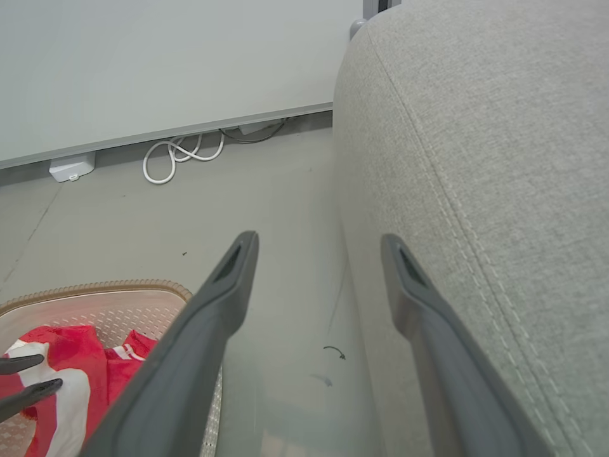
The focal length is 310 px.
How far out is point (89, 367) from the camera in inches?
13.27

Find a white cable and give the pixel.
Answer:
[178,155]

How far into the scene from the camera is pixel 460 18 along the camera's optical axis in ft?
0.819

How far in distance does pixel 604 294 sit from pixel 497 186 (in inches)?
2.49

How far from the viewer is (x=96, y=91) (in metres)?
0.621

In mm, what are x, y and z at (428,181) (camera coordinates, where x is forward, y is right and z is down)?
(173, 71, -27)

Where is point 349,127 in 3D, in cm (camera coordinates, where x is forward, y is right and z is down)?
(29.5, 4.3, -9.7)

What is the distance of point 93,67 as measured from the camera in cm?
58.7

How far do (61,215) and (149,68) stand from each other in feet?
1.223

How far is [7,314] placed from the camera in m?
0.370

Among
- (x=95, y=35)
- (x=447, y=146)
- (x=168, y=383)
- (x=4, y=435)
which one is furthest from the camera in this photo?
(x=95, y=35)

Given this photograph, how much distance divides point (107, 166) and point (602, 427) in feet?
3.050

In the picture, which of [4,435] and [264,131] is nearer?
[4,435]

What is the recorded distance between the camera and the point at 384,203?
0.206 m

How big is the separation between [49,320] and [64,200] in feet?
1.416

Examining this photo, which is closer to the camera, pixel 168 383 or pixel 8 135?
pixel 168 383

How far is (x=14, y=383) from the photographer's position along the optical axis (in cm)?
30.1

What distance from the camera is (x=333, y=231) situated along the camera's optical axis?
22.41 inches
